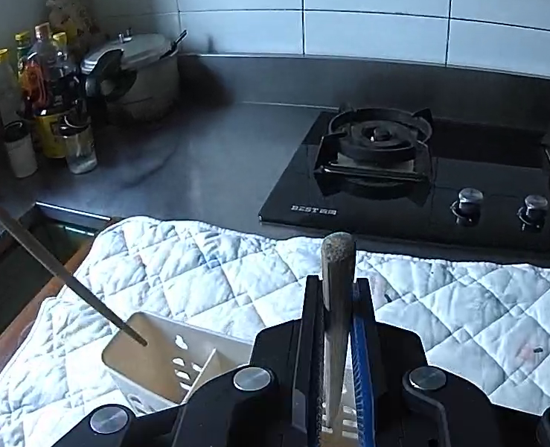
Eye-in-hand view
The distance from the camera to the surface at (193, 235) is 651 millimetres.
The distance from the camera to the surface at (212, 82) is 1107 millimetres.
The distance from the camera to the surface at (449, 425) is 61 millimetres.
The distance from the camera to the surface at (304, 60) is 1007 millimetres.
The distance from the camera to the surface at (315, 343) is 88 millimetres.
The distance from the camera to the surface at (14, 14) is 910 millimetres.
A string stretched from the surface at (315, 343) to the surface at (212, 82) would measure 1098 millimetres.
